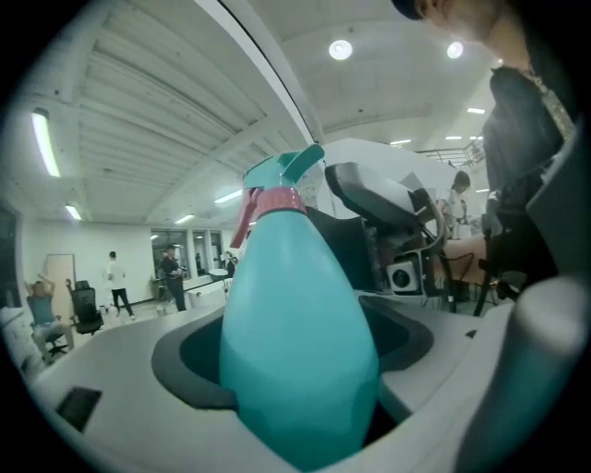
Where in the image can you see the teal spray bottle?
[295, 333]

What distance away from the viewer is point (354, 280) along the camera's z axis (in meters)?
0.119

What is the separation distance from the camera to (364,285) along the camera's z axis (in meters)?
0.117

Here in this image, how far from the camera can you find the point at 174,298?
2040 millimetres
